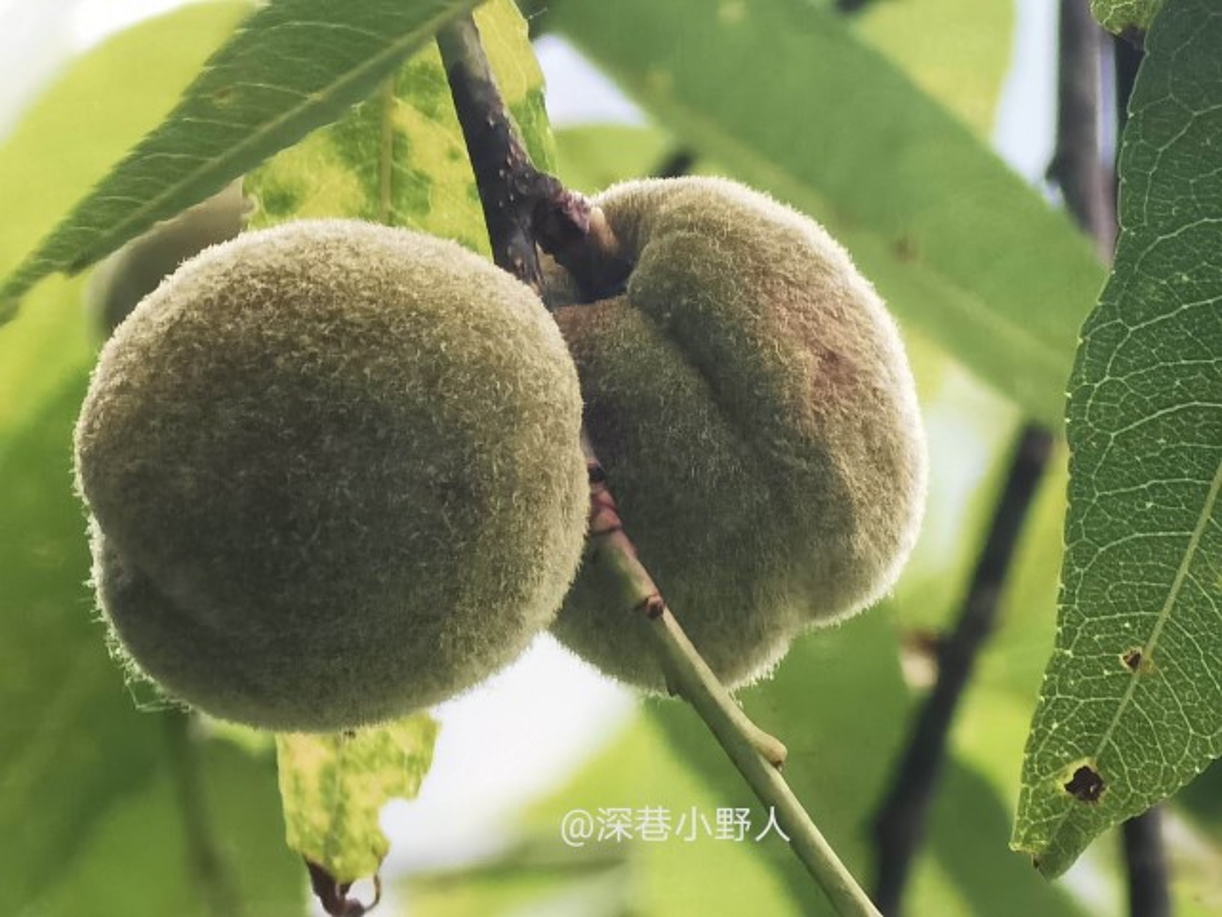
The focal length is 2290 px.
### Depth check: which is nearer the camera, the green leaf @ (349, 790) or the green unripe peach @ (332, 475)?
green unripe peach

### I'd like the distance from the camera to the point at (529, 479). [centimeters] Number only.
16.3

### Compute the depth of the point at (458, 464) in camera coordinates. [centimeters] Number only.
16.1

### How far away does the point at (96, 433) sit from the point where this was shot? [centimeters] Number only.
16.3

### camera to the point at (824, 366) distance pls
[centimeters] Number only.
18.0

